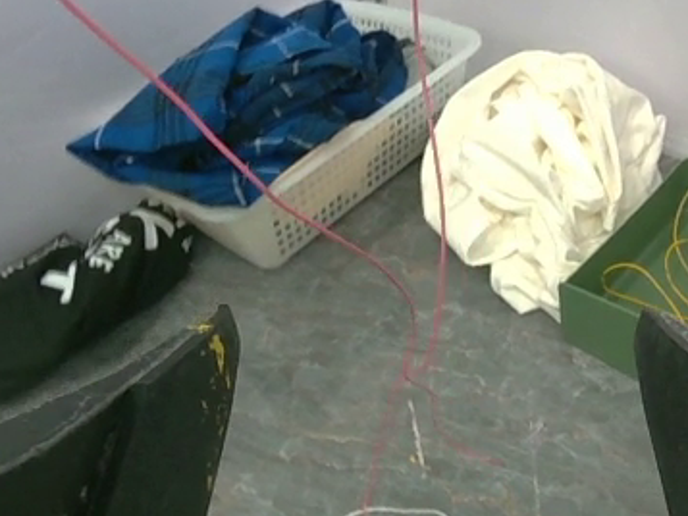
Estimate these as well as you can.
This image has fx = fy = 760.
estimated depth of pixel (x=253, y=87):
62.9cm.
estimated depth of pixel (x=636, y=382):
54.0cm.
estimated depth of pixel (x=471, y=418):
55.5cm.
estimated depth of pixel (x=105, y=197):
83.8cm.
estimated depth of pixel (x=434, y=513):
50.5cm.
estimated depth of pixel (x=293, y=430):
58.5cm.
